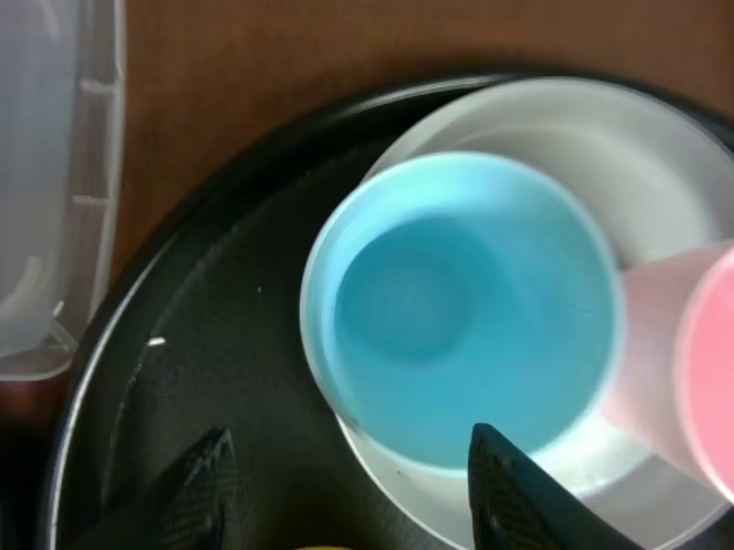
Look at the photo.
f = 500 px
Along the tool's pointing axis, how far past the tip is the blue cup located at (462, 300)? Roughly 10.4 centimetres
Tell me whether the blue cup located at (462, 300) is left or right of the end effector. Right
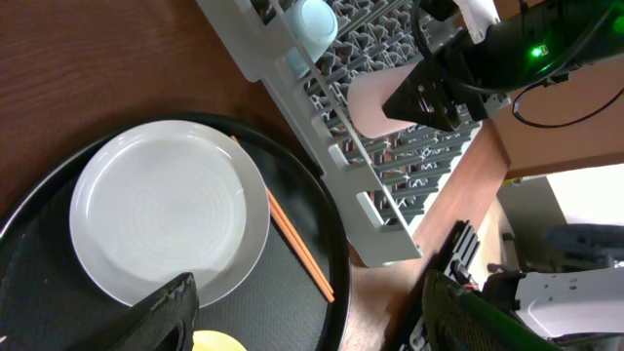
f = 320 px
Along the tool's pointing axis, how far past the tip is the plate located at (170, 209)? Roughly 20.4 centimetres
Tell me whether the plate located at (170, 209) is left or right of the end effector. Left
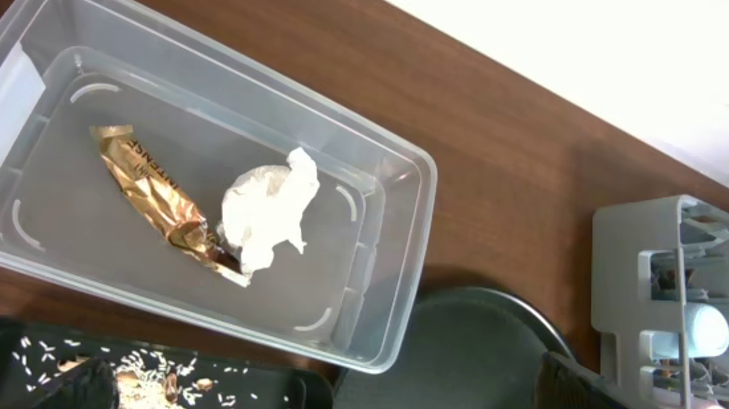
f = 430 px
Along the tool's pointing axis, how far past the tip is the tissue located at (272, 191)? Roughly 26.8 centimetres
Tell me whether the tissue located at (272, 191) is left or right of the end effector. Left
